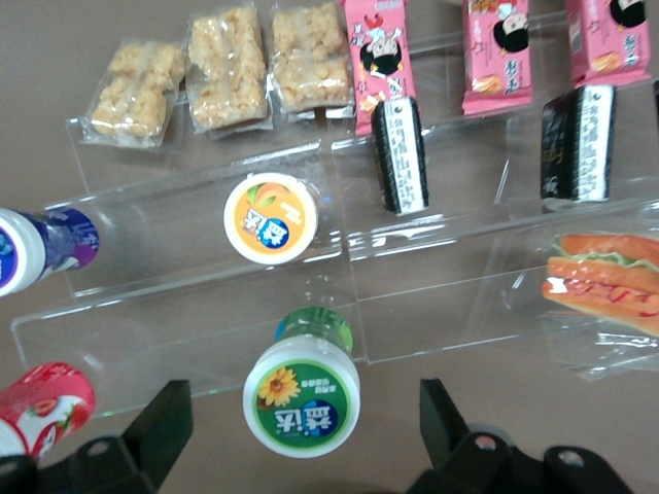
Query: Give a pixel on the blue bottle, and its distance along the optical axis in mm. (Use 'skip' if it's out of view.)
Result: <36, 247>, 247 mm
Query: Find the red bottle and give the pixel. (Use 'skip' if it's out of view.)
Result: <42, 406>
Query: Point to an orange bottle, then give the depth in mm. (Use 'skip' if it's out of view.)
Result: <271, 217>, 236 mm
